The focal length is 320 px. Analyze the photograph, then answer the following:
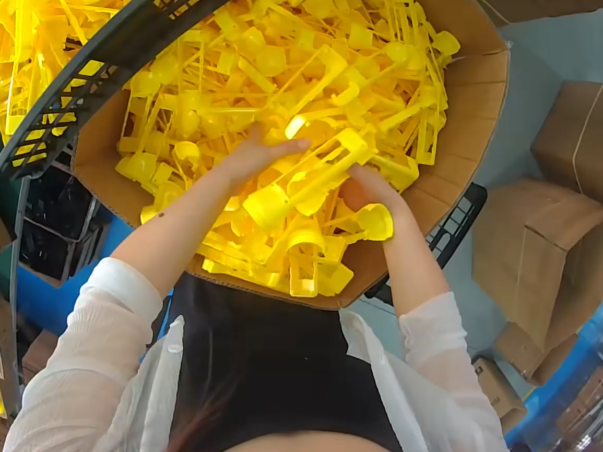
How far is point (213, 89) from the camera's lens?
50.8 centimetres

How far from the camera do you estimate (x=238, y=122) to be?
529 mm

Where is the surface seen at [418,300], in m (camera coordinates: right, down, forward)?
(0.150, 0.092, 0.380)

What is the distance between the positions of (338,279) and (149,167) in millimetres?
357

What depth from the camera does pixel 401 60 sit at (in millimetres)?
498

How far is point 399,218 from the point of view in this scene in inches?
16.29

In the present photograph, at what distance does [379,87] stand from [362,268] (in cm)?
32.6

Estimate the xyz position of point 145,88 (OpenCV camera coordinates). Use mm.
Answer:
(-257, -238, 463)

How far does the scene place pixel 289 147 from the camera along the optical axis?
0.39 metres

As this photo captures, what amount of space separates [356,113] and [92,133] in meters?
0.44

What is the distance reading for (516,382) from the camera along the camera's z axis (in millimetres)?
1342

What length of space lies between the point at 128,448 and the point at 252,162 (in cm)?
31.9

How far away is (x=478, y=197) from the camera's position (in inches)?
27.68

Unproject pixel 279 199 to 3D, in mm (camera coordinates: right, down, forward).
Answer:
(-25, -29, 356)

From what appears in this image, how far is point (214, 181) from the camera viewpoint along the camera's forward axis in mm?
352

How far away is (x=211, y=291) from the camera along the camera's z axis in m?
0.48
